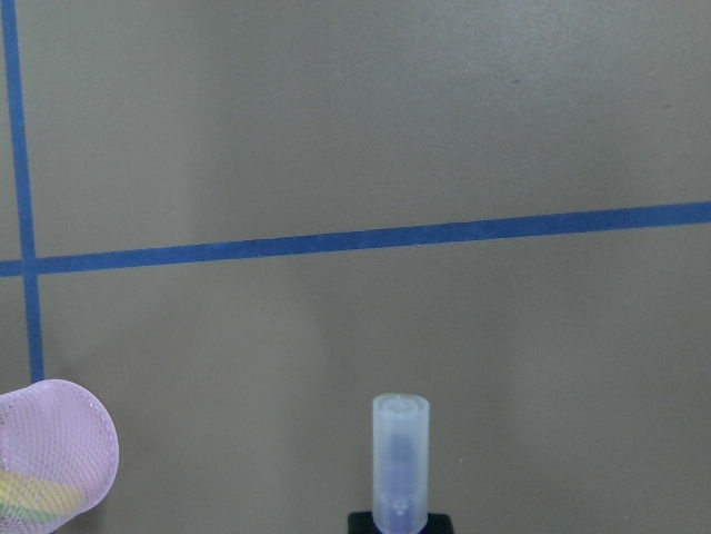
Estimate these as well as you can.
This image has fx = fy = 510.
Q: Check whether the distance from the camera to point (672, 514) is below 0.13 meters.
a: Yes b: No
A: b: No
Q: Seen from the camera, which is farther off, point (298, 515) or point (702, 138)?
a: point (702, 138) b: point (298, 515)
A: b: point (298, 515)
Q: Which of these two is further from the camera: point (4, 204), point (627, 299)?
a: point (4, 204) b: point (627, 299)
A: a: point (4, 204)
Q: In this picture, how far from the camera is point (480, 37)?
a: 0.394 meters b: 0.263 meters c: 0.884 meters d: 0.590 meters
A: b: 0.263 meters
